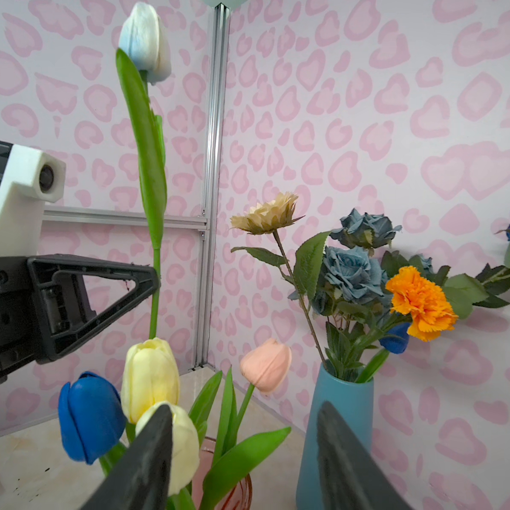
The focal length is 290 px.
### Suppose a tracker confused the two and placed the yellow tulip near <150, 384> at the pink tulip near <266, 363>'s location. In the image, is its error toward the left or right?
right

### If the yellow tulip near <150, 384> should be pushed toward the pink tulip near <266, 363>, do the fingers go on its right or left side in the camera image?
left

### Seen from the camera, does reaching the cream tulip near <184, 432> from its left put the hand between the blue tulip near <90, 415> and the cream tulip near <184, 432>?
yes

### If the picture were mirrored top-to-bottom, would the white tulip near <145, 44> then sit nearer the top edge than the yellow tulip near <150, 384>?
no

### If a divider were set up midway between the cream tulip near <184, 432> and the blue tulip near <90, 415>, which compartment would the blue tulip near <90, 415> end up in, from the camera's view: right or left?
left

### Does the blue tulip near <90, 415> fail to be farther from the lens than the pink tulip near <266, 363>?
yes

